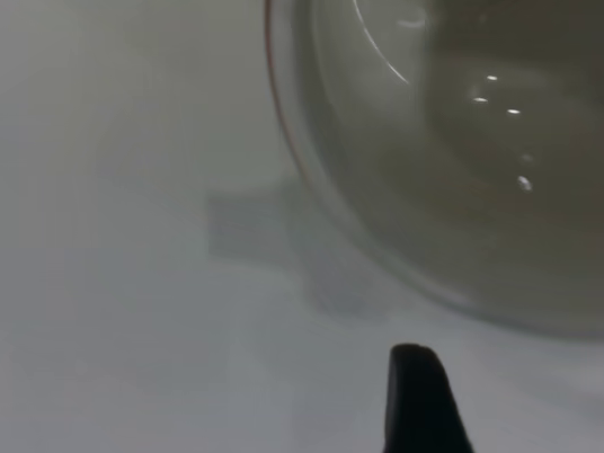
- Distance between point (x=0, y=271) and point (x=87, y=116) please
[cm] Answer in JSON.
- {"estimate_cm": 6.5}
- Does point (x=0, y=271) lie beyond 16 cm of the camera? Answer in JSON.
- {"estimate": true}
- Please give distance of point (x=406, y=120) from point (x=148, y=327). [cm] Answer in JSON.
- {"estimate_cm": 10.8}
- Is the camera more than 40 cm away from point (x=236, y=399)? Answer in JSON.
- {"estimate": false}
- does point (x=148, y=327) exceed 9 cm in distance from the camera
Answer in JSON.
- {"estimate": true}
